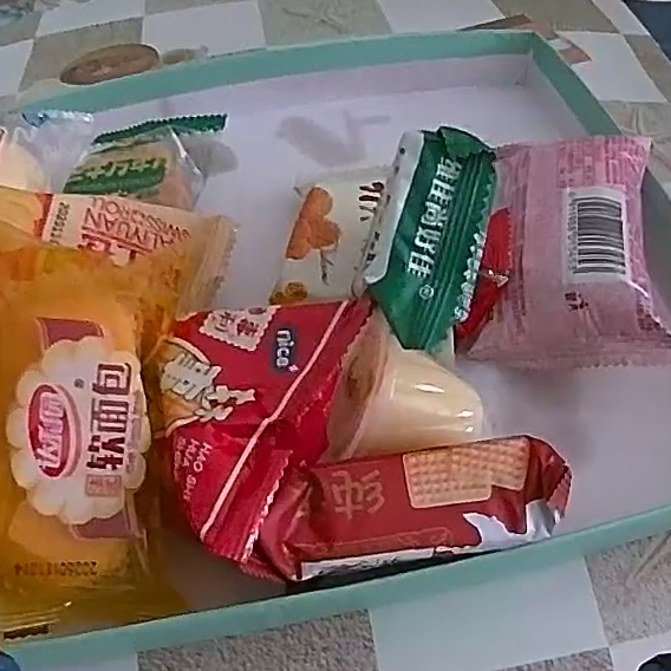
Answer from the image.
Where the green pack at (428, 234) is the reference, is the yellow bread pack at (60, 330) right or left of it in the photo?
left
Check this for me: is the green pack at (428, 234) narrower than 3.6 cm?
yes
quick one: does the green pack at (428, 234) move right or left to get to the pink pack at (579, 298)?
right
